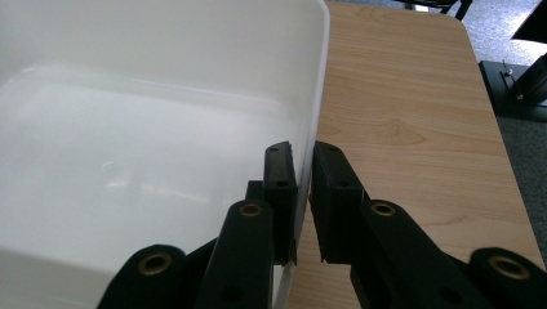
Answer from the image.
Say whether pixel <488, 46> sits closer to the lens than pixel <467, 238> does. Return JSON. -> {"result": false}
From where this photo was taken, how far away is pixel <324, 153>? In cm, please. Return JSON. -> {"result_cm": 9.1}
Is the camera closer to pixel <96, 229> than to pixel <342, 48>? Return JSON. -> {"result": true}
